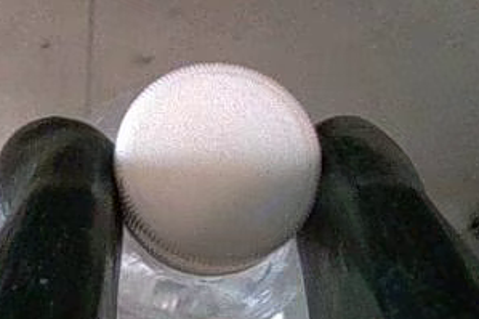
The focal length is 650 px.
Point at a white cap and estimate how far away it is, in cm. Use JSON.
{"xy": [217, 148], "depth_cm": 8.8}
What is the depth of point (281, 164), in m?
0.087
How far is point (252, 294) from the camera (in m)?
0.116
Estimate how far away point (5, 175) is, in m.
0.090
